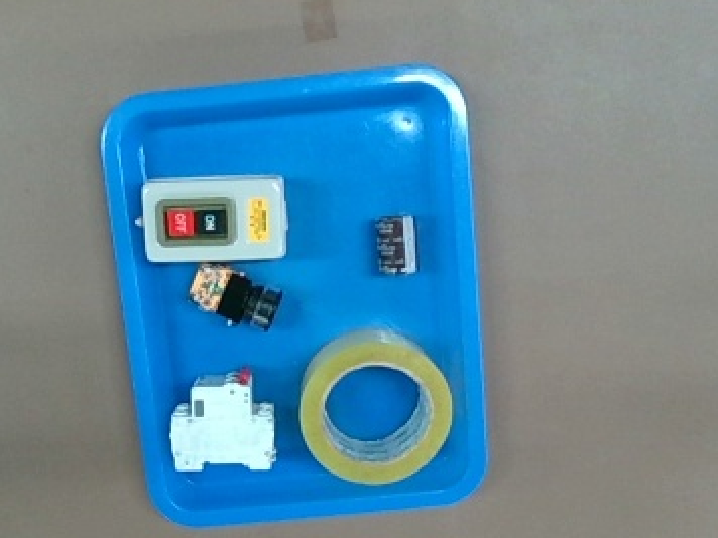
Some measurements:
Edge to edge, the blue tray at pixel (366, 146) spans 26.0cm.
